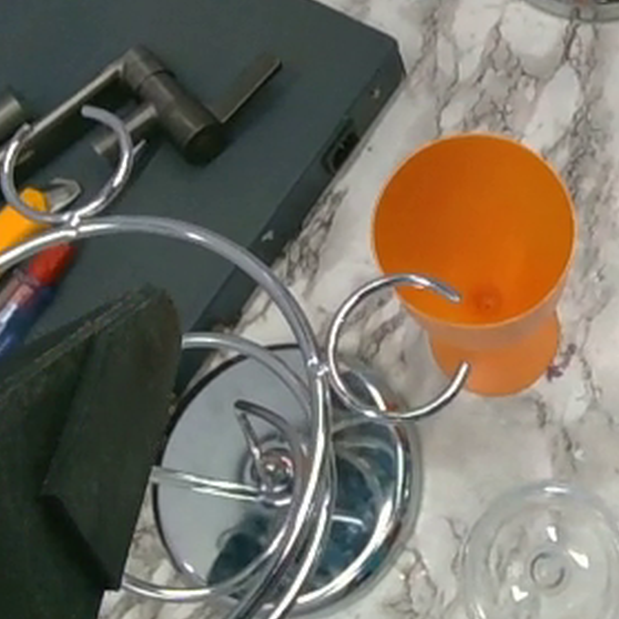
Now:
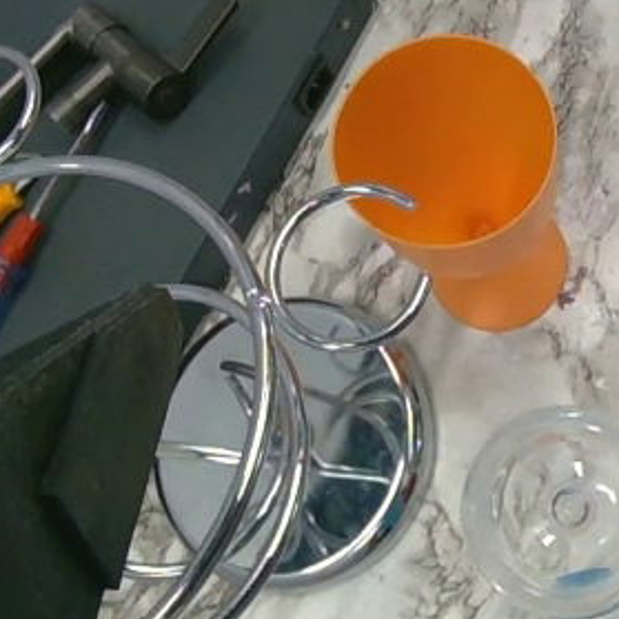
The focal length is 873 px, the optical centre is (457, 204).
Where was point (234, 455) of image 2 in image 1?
[230, 487]
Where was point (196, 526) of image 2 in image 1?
[186, 550]
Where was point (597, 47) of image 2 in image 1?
[605, 141]
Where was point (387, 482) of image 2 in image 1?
[371, 527]
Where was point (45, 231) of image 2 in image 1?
[75, 256]
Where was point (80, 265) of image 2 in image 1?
[105, 291]
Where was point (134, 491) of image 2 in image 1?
on the gripper
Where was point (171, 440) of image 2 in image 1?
[171, 468]
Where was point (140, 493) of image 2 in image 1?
on the gripper
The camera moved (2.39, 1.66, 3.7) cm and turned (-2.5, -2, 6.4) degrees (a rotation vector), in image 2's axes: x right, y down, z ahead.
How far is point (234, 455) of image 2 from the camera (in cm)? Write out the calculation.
Match in image 1: (230, 487)
Lens distortion: small
With the camera's turn undone = (230, 487) rotated by (2.5, 2, -6.4) degrees = (295, 465)
Shift in x = 295 - 234 = 61 px
Pixels from centre = 295 - 457 = -162 px
Depth = (focal length * move right - pixels from centre * move ahead) / shift = (873 * 2.39 - (-162) * 3.7) / 61 = (2086.47 - (-599.4)) / 61 = 2685.87 / 61 = 44.0 cm
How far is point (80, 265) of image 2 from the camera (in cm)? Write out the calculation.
Match in image 1: (105, 291)
Lens distortion: small
With the camera's turn undone = (105, 291) rotated by (2.5, 2, -6.4) degrees = (151, 288)
Shift in x = 151 - 80 = 71 px
Pixels from centre = 151 - 457 = -306 px
Depth = (focal length * move right - pixels from centre * move ahead) / shift = (873 * 2.39 - (-306) * 3.7) / 71 = (2086.47 - (-1132.2)) / 71 = 3218.67 / 71 = 45.3 cm
